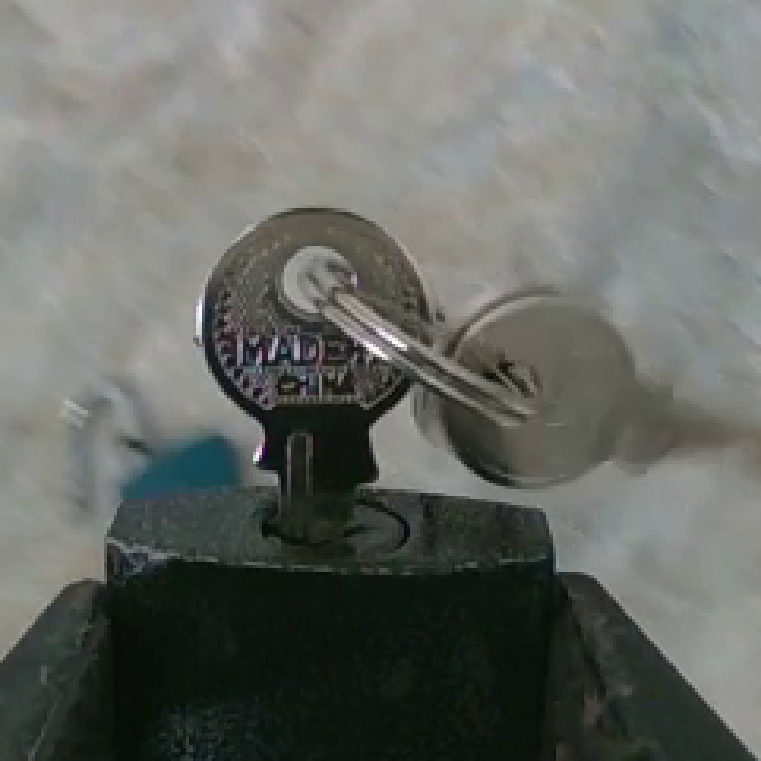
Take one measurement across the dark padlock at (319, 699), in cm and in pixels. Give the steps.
Actual size ≈ 3.0 cm
Edges: (115, 699), (541, 699)
Size in the image = 541 - 115 = 426 px
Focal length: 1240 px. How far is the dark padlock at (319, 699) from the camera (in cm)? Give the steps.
Distance from the camera = focal length * actual size / size in the image = 1240 * 3.0 / 426 = 8.7 cm
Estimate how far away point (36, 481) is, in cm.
37.3
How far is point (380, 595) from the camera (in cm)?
8.6
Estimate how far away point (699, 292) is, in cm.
27.5
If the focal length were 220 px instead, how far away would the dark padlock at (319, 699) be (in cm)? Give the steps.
Distance from the camera = focal length * actual size / size in the image = 220 * 3.0 / 426 = 1.5 cm
